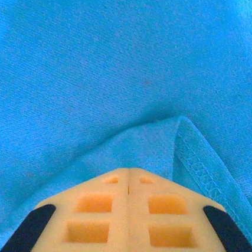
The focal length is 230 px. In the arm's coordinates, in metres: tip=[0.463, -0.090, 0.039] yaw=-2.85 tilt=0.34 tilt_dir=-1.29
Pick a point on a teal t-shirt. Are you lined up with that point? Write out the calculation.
Teal t-shirt: pixel (116, 57)
Going straight down, the gripper lands at: (129, 170)
Offset right in the picture ≈ -0.007 m
Offset up in the picture ≈ 0.051 m
Picture right, in the arm's axes = (cos(yaw), sin(yaw)) = (cos(-2.85), sin(-2.85)) = (-0.958, -0.287)
Picture up, in the arm's axes = (-sin(yaw), cos(yaw)) = (0.287, -0.958)
Move = offset right × picture right + offset up × picture up = -0.007 × (-0.958, -0.287) + 0.051 × (0.287, -0.958) = (0.021, -0.047) m
New position = tip + move = (0.463, -0.090) + (0.021, -0.047) = (0.484, -0.137) m
Distance to move = √(0.021² + (-0.047)²) = 0.051 m
Lined up (within 0.02 m)? 0.051 ≥ 0.02, so no
